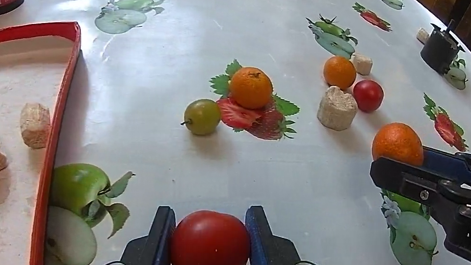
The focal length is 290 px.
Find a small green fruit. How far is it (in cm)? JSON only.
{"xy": [201, 114], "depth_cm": 20.6}
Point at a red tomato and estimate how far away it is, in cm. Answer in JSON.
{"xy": [209, 248], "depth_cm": 9.7}
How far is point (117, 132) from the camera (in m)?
0.21
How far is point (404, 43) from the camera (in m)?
0.40
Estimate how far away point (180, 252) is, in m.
0.10
